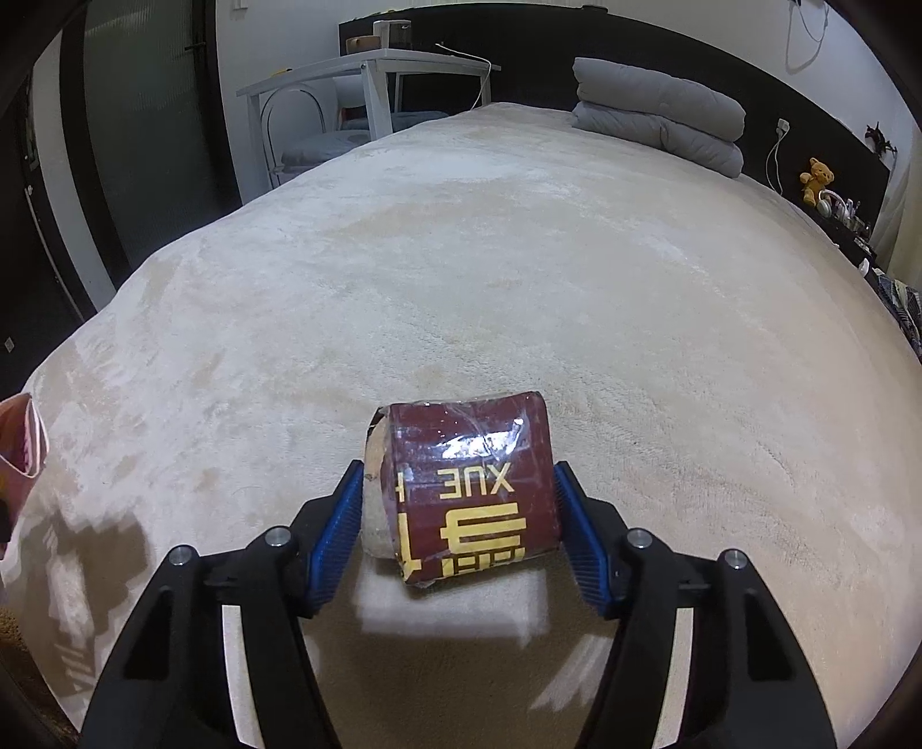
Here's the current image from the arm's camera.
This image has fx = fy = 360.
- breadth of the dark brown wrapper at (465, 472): 51 millimetres
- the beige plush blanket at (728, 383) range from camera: 161 millimetres
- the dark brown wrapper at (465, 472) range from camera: 101 millimetres
